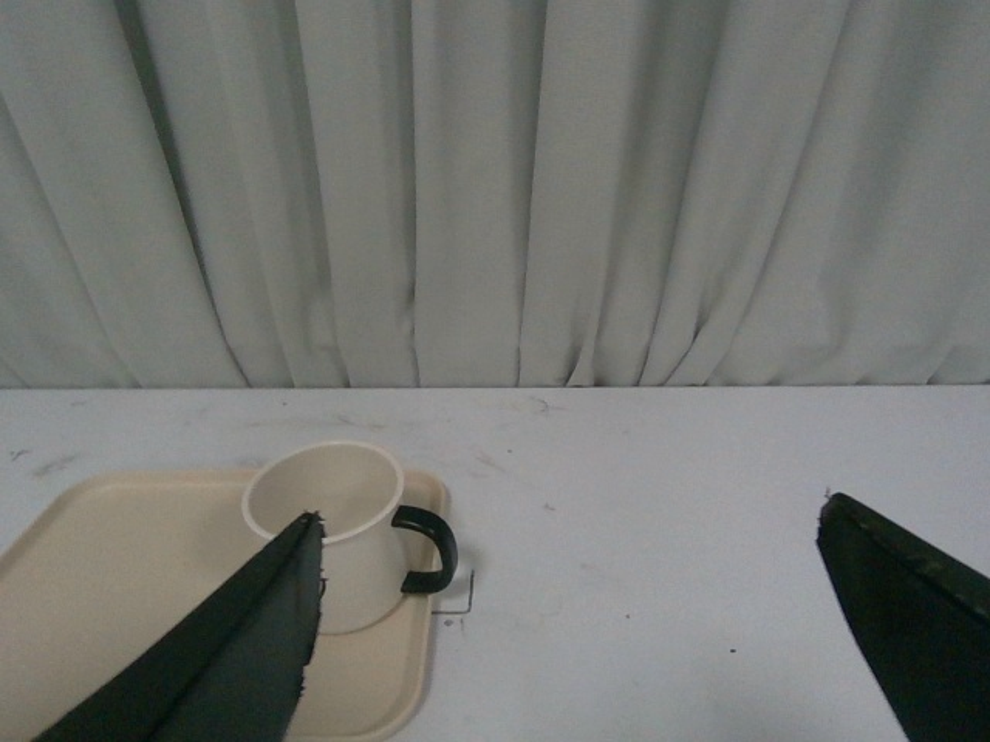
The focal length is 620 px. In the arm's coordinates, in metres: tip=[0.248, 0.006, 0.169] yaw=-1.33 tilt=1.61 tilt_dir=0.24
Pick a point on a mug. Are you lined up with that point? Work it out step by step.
Mug: pixel (342, 479)
Where the gripper would land if lowered vertically: below the image
Error right in the image ≈ -0.118 m
Error up in the image ≈ 0.264 m
Image right, in the arm's axes = (cos(yaw), sin(yaw)) = (cos(-1.33), sin(-1.33)) = (0.238, -0.971)
Image up, in the arm's axes = (-sin(yaw), cos(yaw)) = (0.971, 0.238)
Move = error right · image right + error up · image up = -0.118 · (0.238, -0.971) + 0.264 · (0.971, 0.238) = (0.228, 0.177) m
Target = tip + move = (0.248, 0.006) + (0.228, 0.177) = (0.476, 0.183) m
Length of the move = √(0.228² + 0.177²) = 0.289 m
Lined up (within 0.02 m)? 0.289 ≥ 0.02, so no
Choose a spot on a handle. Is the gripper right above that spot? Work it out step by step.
Handle: pixel (413, 518)
Where the gripper would land if lowered vertically: below the image
Error right in the image ≈ -0.061 m
Error up in the image ≈ 0.205 m
Image right, in the arm's axes = (cos(yaw), sin(yaw)) = (cos(-1.33), sin(-1.33)) = (0.238, -0.971)
Image up, in the arm's axes = (-sin(yaw), cos(yaw)) = (0.971, 0.238)
Move = error right · image right + error up · image up = -0.061 · (0.238, -0.971) + 0.205 · (0.971, 0.238) = (0.185, 0.108) m
Target = tip + move = (0.248, 0.006) + (0.185, 0.108) = (0.433, 0.114) m
Length of the move = √(0.185² + 0.108²) = 0.214 m
Lined up (within 0.02 m)? 0.214 ≥ 0.02, so no
